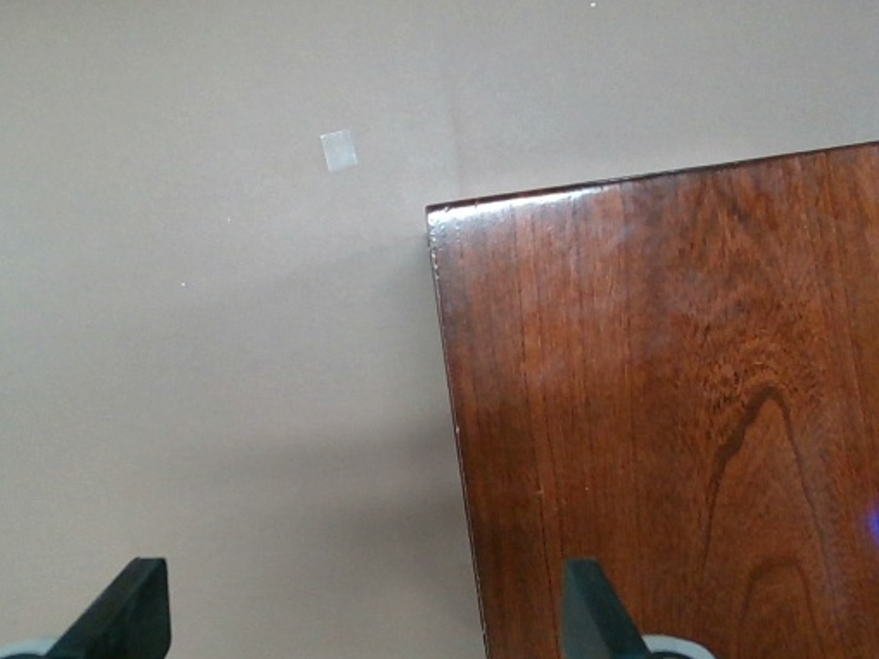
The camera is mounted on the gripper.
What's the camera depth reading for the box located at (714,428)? 33.6 cm.
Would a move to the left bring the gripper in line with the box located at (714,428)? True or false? False.
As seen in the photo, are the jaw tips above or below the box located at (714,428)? Below.
